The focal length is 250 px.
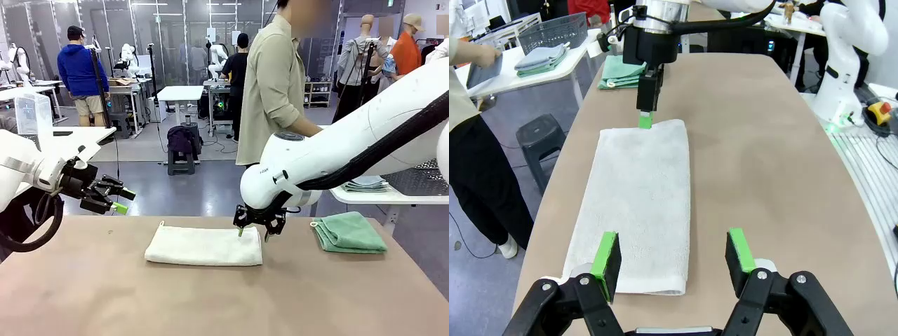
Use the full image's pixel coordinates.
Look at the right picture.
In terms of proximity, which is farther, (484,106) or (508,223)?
(484,106)

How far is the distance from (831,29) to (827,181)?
0.514 m

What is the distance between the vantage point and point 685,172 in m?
0.452

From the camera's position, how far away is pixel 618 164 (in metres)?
0.474

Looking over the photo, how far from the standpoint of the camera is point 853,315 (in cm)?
25.5

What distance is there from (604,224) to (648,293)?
0.437 feet

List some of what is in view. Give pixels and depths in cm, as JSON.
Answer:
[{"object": "basket", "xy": [556, 32], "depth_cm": 90.9}, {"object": "cream-white towel", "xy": [637, 195], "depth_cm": 42.3}]

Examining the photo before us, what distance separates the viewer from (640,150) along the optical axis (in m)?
0.496

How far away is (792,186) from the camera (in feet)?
1.380

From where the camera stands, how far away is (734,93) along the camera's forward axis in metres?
0.632

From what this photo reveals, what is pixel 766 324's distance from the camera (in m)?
0.272

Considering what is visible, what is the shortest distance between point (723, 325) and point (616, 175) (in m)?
0.308

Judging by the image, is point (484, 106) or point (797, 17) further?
point (484, 106)

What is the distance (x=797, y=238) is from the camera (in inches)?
13.88

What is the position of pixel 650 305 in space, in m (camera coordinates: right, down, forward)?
(-0.029, 0.174, 0.301)

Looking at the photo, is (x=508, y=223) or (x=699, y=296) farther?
(x=508, y=223)

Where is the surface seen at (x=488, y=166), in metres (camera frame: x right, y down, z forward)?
(-0.673, -0.024, 0.758)

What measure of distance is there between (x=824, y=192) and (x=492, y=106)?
10.968 feet
